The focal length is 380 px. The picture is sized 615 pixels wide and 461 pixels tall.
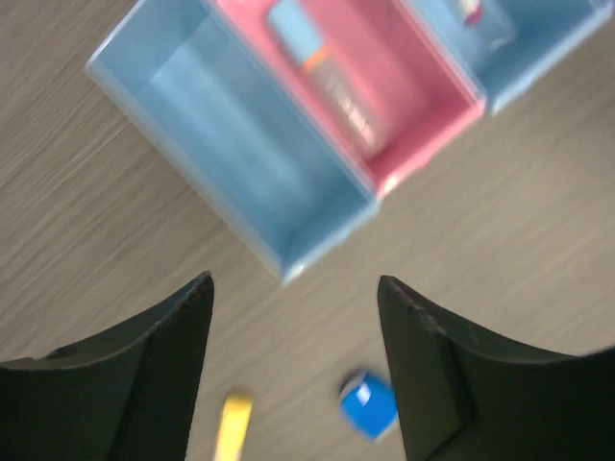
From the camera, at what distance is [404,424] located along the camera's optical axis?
114 millimetres

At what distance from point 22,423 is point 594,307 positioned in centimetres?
37.7

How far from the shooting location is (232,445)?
0.329 metres

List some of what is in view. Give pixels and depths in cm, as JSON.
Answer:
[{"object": "pink bin", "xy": [404, 106], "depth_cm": 26.9}, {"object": "block", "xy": [368, 403], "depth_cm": 30.9}, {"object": "marker", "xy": [233, 423], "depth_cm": 32.3}, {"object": "pale blue tube", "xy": [322, 67], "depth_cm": 25.1}]

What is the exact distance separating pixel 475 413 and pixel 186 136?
0.237m

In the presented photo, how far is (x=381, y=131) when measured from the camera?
273 millimetres

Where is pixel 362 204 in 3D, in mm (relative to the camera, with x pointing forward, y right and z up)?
(223, 32, 17)

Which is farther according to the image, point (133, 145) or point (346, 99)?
point (133, 145)

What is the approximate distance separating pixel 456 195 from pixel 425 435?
225 mm

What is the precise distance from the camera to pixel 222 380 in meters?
0.333

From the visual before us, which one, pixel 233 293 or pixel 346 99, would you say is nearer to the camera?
pixel 346 99

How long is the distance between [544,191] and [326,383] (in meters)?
0.237

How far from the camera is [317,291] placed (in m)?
0.310

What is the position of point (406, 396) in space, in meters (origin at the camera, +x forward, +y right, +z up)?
(0.110, 0.029, -0.048)

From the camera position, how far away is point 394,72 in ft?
0.865

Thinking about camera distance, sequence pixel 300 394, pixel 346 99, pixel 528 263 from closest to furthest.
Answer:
1. pixel 346 99
2. pixel 528 263
3. pixel 300 394

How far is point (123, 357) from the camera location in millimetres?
69

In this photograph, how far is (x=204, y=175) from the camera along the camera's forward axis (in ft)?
0.750
